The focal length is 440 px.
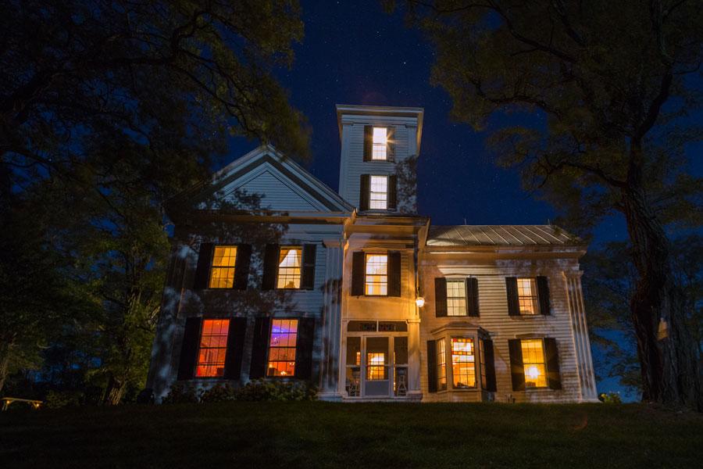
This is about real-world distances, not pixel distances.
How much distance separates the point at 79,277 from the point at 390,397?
1487 cm

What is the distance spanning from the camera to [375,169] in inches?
701

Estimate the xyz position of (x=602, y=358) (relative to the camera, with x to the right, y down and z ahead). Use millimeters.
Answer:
(15497, 7640, 26984)

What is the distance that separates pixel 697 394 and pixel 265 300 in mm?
11502

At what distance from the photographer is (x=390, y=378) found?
47.4 ft

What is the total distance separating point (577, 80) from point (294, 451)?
11986 millimetres

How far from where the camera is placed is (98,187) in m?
12.1

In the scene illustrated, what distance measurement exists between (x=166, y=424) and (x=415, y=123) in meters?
14.4

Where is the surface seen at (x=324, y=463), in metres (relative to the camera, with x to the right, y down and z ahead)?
(-0.39, 3.32, 6.34)

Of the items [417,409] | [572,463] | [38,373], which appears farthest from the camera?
[38,373]

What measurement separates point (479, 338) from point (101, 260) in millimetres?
17265

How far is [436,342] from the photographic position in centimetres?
1631

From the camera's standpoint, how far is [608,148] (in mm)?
11742

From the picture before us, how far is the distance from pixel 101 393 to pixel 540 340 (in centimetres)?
2445

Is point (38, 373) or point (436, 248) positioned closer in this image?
point (436, 248)

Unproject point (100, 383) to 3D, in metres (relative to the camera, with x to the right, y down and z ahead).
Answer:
(-11.83, 7.01, 20.59)

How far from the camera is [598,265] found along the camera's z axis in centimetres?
2572

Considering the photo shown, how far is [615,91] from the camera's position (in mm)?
11586

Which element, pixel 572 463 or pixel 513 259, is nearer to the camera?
pixel 572 463

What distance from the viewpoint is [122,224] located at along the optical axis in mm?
16438

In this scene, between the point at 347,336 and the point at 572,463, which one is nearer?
the point at 572,463

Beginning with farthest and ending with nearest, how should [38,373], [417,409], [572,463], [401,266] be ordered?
[38,373] > [401,266] > [417,409] > [572,463]

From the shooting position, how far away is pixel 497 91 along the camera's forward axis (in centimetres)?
1434
